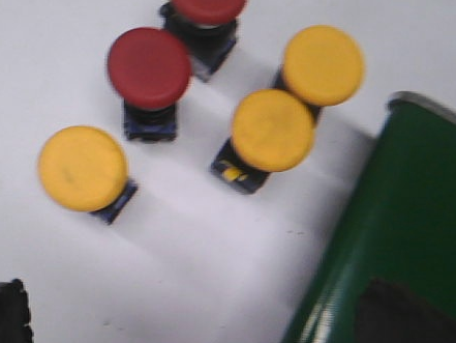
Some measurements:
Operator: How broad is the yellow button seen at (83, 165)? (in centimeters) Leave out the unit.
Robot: 3.8
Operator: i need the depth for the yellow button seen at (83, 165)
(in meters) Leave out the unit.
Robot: 0.218
